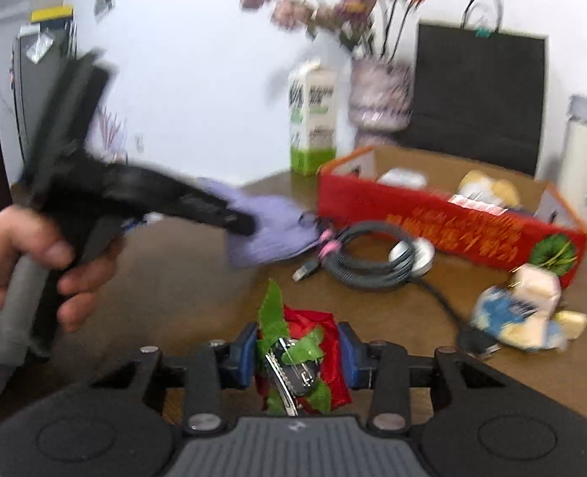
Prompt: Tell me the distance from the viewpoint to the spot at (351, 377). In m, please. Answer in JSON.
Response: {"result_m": 0.091}

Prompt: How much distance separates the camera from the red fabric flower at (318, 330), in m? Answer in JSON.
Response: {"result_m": 0.125}

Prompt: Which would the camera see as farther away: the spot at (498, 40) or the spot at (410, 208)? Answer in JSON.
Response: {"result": "spot at (498, 40)"}

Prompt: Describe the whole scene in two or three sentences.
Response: A black gripper at the bottom of the view has a red and green item between its jaws, above a brown table. On the left, a person's hand holds a black handheld device, and the table also has a purple cloth, a coiled dark cable, a red box and some small items on it. A vase of flowers, a white and green carton and a dark screen-like panel stand towards the back.

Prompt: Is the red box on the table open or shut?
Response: Open at the top

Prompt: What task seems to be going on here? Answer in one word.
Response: Grasping

